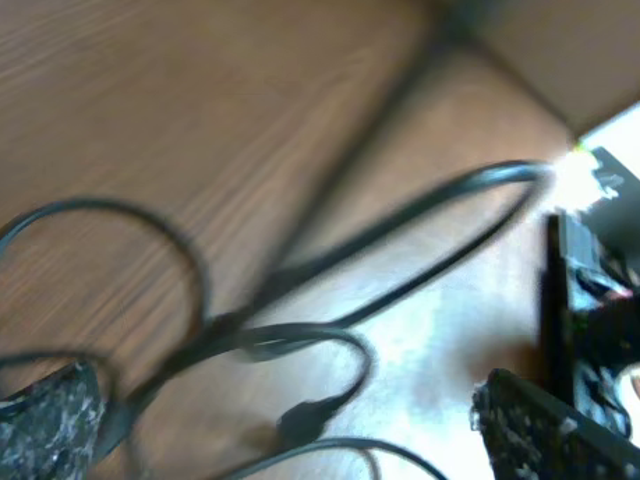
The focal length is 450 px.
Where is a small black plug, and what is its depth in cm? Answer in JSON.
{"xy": [306, 417], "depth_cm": 28.3}
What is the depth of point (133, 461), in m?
0.224
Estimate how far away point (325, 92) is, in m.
0.466
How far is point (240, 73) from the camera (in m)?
0.411
